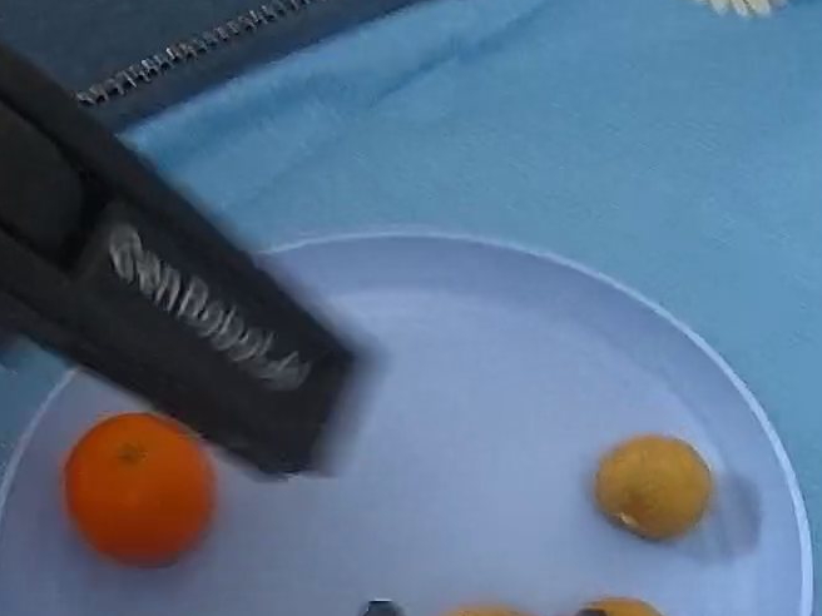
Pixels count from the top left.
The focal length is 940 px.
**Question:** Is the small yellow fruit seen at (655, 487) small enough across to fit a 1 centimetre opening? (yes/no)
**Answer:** no

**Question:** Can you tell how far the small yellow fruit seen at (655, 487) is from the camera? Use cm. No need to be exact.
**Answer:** Along the camera's viewing axis, the small yellow fruit seen at (655, 487) is 22 centimetres out.

